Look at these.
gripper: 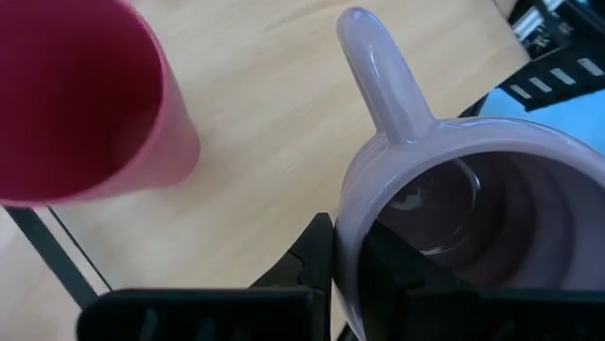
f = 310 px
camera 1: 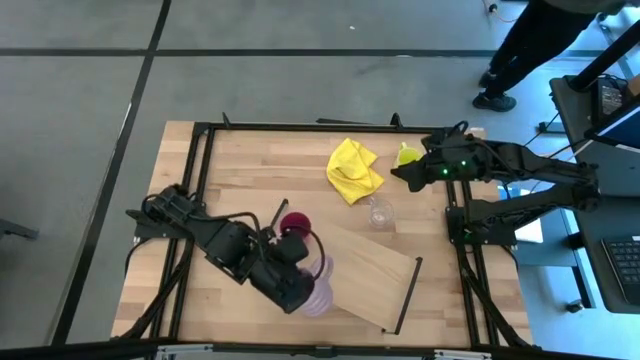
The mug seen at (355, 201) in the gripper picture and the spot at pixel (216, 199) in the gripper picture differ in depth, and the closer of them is the mug seen at (355, 201) in the gripper picture.
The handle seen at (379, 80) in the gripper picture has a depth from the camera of 9 cm.
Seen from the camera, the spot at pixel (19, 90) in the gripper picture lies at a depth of 12 cm.
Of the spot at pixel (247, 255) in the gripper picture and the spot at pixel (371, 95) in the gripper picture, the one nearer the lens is the spot at pixel (371, 95) in the gripper picture.
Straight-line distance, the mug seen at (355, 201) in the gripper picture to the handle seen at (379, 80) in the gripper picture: 4 cm.
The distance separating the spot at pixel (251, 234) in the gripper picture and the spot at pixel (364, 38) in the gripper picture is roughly 17 cm.
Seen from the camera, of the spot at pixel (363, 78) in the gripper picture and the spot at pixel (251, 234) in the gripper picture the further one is the spot at pixel (251, 234) in the gripper picture.
